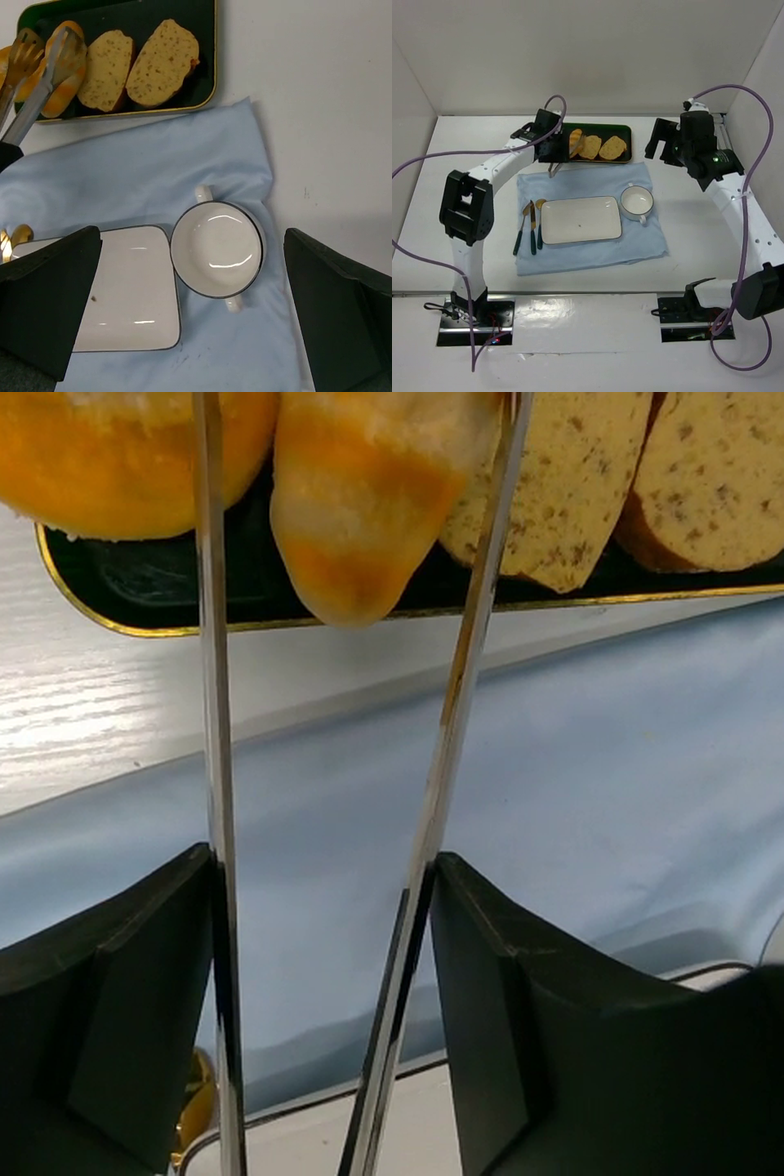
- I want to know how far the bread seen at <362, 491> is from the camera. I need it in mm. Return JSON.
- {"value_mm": 167}
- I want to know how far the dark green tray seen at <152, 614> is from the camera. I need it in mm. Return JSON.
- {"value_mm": 203}
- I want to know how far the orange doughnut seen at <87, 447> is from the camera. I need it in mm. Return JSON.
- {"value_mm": 156}
